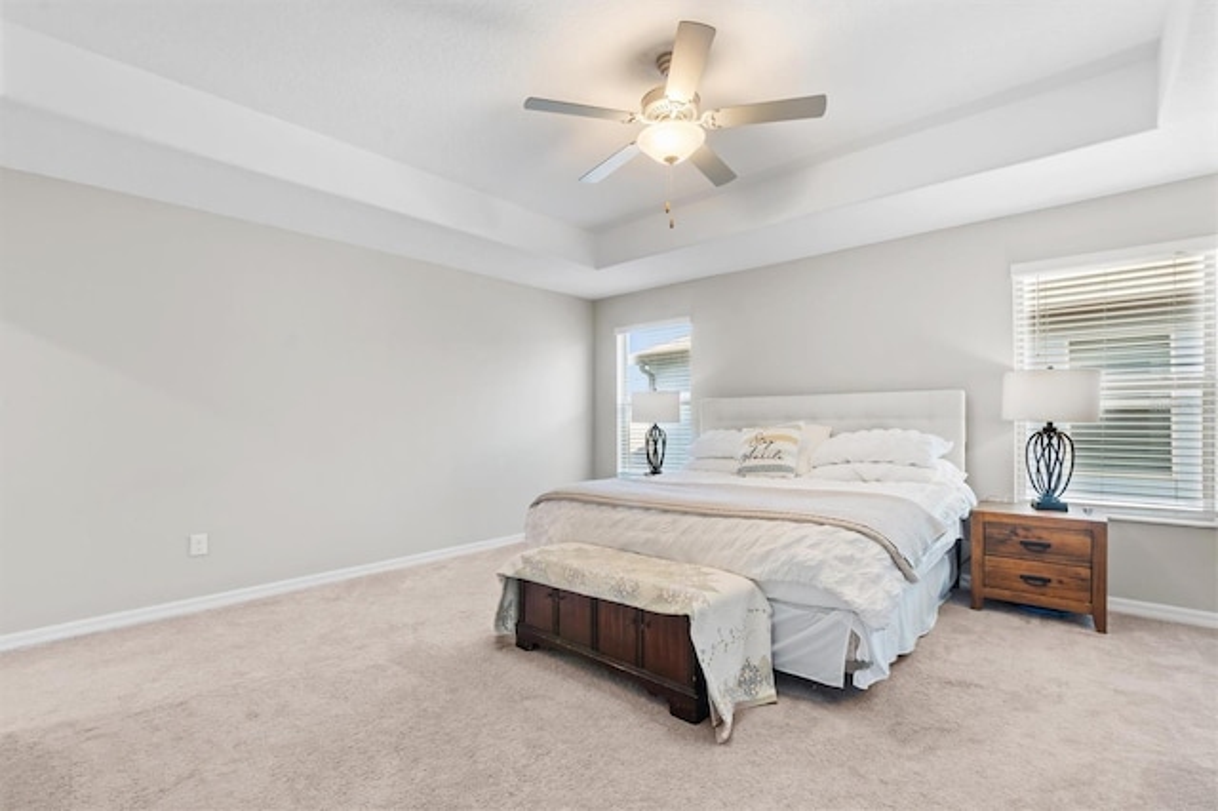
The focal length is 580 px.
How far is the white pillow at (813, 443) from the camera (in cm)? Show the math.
Edges: (808, 423), (805, 474)
Physical size ~ 36.5 cm
Apparent size = sqrt((808 - 805)**2 + (474 - 423)**2) = 51 px
Depth = focal length * physical size / apparent size = 580 * 36.5 / 51 = 415.1 cm
